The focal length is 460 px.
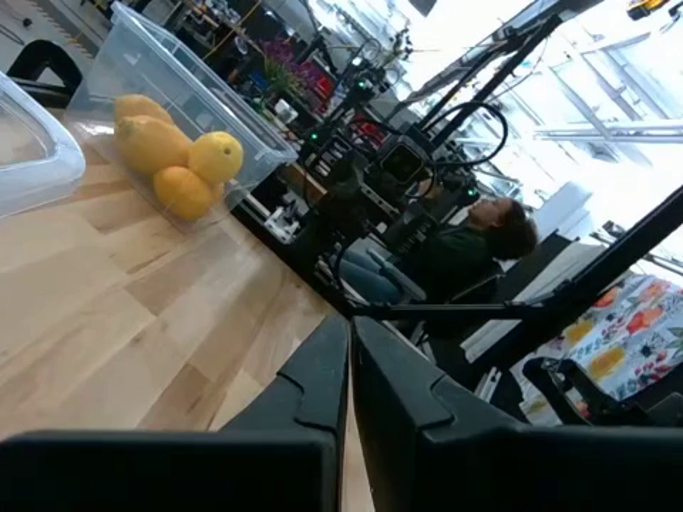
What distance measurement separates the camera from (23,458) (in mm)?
33

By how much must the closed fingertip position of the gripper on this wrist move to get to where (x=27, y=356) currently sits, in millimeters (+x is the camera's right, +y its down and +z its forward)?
(-185, 38, 144)

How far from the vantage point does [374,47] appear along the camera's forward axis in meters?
5.098

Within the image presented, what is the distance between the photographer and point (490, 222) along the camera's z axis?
2.064 meters

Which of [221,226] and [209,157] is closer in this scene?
[209,157]

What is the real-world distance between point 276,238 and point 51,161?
1.967 feet

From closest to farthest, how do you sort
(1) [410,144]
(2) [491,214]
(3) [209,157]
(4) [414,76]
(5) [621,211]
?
(3) [209,157] → (1) [410,144] → (2) [491,214] → (5) [621,211] → (4) [414,76]

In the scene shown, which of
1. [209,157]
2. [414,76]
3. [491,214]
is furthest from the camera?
[414,76]

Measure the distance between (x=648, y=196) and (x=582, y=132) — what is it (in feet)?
3.087

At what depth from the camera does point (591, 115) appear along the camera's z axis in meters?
4.689

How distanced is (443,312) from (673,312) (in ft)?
8.382

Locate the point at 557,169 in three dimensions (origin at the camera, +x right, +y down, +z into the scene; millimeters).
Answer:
(2288, -919, 5070)

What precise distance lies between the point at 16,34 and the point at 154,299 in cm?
336.2

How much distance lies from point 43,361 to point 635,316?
3305 mm

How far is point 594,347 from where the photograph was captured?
9.781 feet

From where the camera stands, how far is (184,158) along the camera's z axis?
0.533 m

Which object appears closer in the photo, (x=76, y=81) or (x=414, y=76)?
(x=76, y=81)

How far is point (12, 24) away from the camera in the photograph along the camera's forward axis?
279.5cm

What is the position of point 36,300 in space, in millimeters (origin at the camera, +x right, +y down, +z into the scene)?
(-203, 30, 291)

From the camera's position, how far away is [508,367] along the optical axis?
0.770m

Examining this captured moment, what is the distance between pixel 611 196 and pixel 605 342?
2194 mm

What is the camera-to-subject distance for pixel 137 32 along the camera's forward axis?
47.7 centimetres

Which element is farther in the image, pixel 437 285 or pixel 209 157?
pixel 437 285

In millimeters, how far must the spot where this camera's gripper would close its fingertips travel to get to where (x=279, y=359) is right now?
394

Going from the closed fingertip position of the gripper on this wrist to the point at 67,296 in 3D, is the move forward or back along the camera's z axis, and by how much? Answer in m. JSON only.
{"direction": "forward", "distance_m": 0.206}

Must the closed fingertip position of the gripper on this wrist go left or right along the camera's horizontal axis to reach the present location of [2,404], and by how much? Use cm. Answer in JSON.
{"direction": "left", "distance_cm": 17.6}

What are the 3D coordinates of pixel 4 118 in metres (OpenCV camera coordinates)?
(-0.124, -0.051, 0.160)
